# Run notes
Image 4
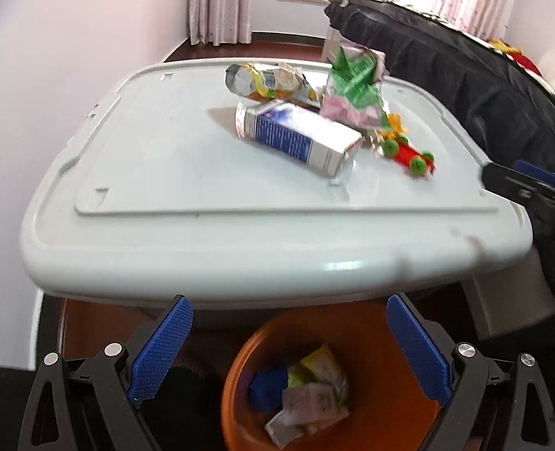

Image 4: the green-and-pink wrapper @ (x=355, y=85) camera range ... 28.1 centimetres
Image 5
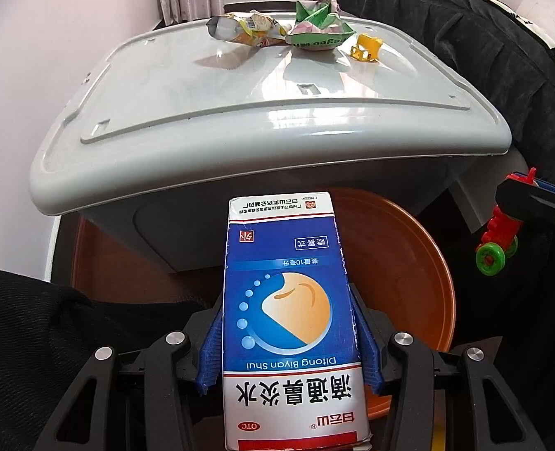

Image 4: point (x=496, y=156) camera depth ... 33.4 centimetres
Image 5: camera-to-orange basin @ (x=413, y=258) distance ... 27.1 centimetres
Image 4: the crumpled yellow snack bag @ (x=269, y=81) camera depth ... 24.9 centimetres
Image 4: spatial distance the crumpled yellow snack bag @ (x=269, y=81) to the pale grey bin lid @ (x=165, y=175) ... 15.0 centimetres
